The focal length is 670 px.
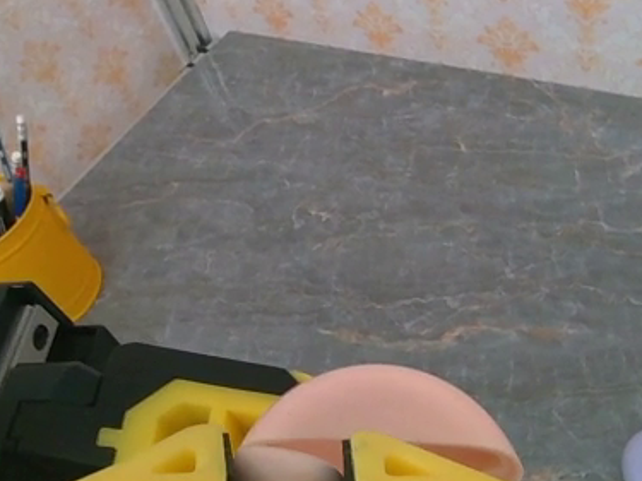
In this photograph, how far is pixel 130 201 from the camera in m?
0.676

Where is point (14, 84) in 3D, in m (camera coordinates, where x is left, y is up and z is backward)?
(0.334, 0.170, -0.708)

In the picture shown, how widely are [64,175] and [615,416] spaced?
0.643 metres

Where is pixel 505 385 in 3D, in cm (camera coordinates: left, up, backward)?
(-12.2, -9.6, -45.0)

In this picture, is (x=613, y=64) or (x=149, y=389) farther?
(x=613, y=64)

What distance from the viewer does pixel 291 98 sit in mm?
712

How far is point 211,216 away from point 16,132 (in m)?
0.273

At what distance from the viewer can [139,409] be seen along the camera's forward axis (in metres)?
0.128

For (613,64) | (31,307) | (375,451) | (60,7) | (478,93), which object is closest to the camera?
(375,451)

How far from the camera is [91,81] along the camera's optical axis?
0.785 m

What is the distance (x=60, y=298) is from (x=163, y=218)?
12.7 cm

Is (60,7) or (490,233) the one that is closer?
(490,233)

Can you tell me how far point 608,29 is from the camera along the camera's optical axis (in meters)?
0.549

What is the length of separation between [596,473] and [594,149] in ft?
0.884

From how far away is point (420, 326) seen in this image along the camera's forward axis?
1.624 ft

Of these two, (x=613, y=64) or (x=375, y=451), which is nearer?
(x=375, y=451)

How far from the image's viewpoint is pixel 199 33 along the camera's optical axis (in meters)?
0.863

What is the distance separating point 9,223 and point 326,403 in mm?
488

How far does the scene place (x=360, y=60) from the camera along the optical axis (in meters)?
0.721

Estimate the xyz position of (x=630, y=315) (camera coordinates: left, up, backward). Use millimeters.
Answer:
(-208, -50, -457)

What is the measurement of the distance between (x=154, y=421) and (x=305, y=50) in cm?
68.4

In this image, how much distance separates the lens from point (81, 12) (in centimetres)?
74.8

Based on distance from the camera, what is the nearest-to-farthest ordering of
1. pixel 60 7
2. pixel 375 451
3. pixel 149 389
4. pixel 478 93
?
1. pixel 375 451
2. pixel 149 389
3. pixel 478 93
4. pixel 60 7
